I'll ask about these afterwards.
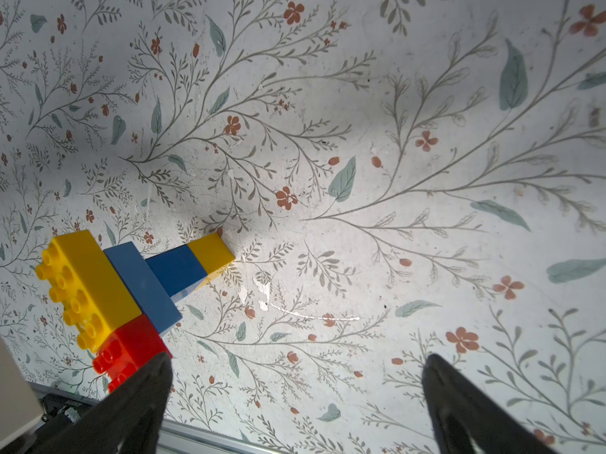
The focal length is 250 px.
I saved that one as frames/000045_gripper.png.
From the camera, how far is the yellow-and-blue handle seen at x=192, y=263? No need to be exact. 209 millimetres
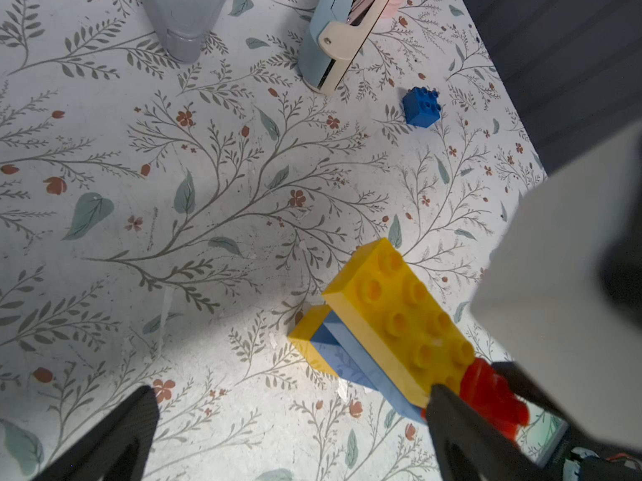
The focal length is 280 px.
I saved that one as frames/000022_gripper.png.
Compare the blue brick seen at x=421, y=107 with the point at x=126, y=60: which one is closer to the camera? the point at x=126, y=60
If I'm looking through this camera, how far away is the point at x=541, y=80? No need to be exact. 488 millimetres
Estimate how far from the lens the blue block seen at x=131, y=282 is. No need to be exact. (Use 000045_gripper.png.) 164 millimetres
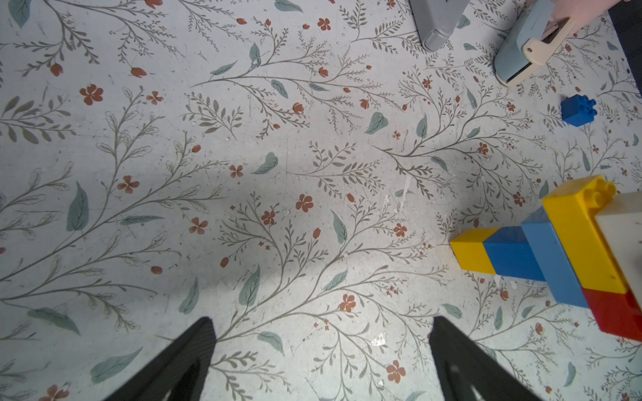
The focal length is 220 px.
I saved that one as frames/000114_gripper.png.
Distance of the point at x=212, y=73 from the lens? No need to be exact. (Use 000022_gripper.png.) 229 millimetres
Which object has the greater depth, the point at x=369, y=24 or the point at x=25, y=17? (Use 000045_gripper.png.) the point at x=25, y=17
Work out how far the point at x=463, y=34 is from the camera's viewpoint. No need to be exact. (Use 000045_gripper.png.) 150 millimetres
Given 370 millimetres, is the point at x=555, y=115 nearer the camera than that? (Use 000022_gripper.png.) no
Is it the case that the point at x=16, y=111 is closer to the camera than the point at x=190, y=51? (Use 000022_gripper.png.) yes
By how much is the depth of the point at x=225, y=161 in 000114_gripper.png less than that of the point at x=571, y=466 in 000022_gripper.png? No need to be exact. 110 millimetres
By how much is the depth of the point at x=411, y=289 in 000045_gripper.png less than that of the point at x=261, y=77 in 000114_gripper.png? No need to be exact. 38 millimetres
